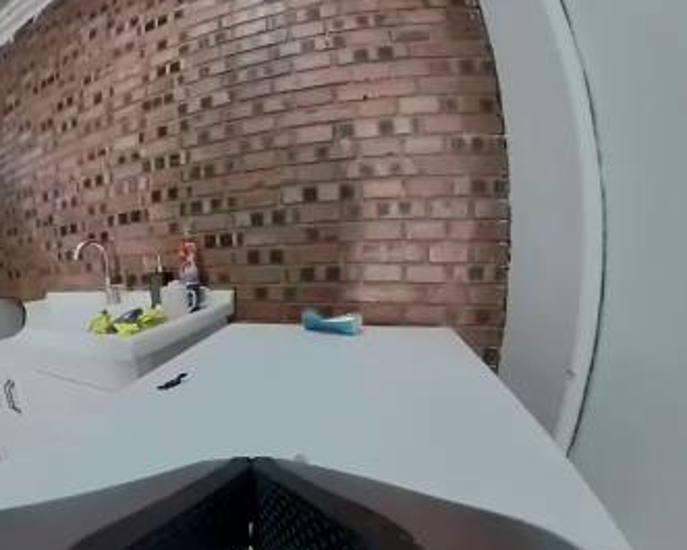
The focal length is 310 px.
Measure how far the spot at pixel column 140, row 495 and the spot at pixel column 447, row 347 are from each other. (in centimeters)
Around 67.5 centimeters.

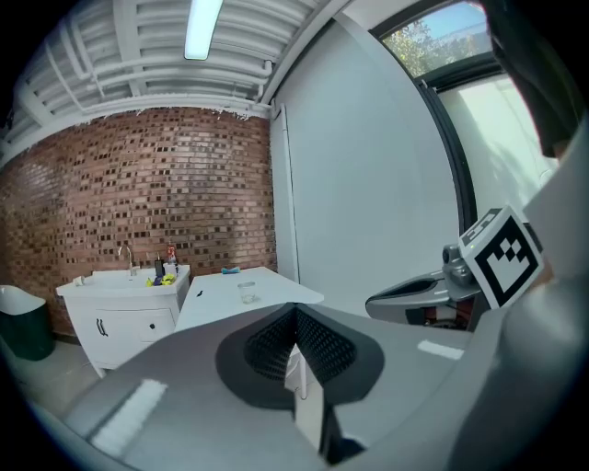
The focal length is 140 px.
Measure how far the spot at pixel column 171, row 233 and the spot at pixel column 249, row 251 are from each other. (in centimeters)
Around 73.1 centimeters.

